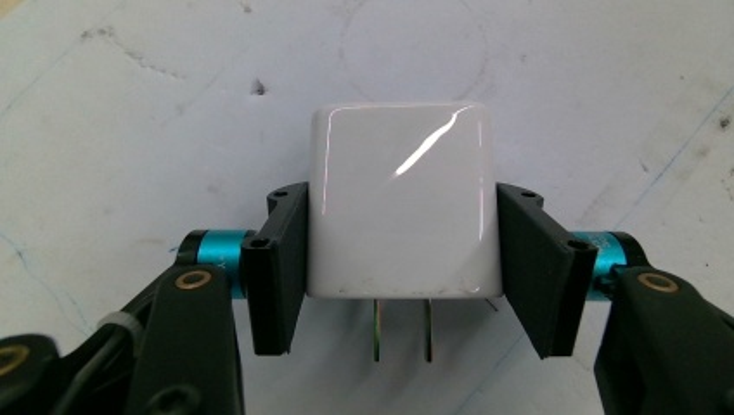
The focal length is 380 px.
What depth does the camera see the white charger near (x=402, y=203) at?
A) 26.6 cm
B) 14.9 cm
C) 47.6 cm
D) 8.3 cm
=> D) 8.3 cm
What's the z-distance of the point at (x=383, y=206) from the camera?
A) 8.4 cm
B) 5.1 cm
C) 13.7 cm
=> A) 8.4 cm
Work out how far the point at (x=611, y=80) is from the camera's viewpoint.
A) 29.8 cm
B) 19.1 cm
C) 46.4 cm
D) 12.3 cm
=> D) 12.3 cm
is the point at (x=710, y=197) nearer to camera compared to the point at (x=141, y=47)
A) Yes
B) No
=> A) Yes
